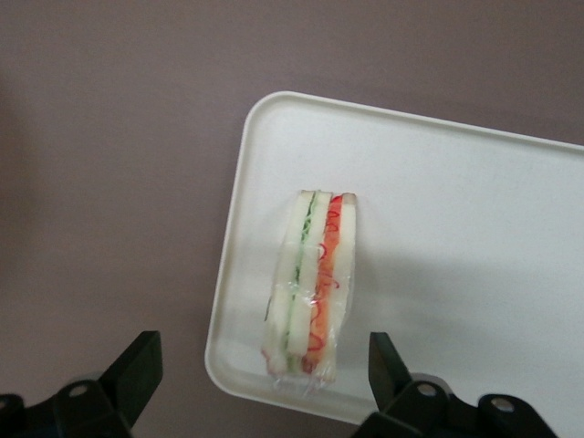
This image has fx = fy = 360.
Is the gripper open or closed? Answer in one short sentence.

The gripper is open.

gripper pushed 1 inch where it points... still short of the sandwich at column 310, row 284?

yep

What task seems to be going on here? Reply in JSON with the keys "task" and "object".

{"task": "reaching to pick up an item from a tray, or having just placed it there", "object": "sandwich"}

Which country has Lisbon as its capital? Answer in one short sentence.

Lisbon is the capital of Portugal.

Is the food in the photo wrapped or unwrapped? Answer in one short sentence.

It is wrapped in clear plastic.

